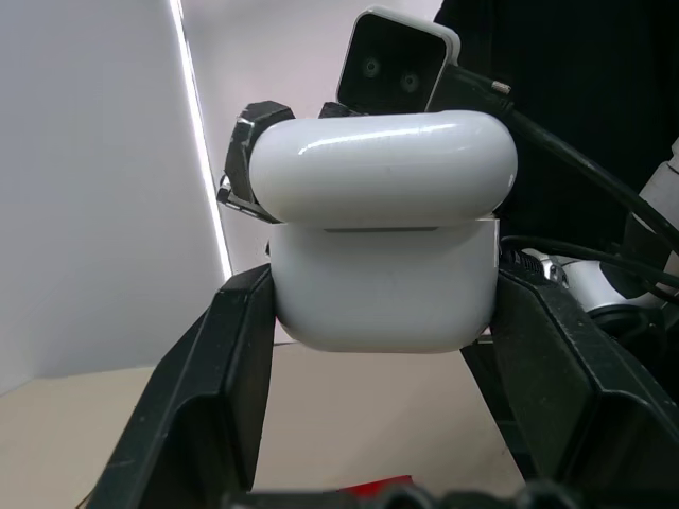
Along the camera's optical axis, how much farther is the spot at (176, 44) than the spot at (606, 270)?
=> 31.4 inches.
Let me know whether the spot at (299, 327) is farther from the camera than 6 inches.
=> Nope.
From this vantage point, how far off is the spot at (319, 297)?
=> 3.5 inches.
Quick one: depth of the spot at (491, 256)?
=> 3.3 inches.
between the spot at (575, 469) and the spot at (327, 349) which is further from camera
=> The spot at (327, 349).
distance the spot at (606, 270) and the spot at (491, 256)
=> 10.5 inches.
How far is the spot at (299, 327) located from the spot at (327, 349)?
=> 0.3 inches.
